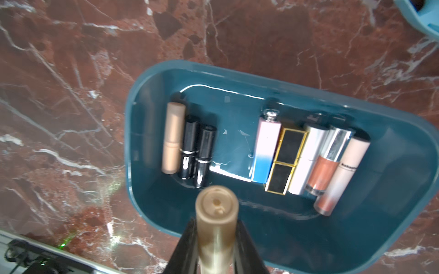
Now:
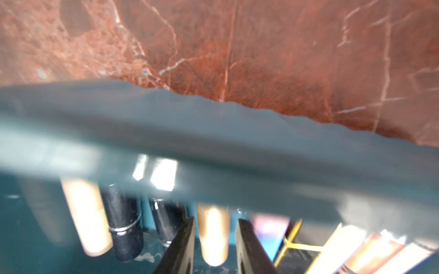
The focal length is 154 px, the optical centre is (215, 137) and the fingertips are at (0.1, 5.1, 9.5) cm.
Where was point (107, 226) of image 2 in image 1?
[180, 149]
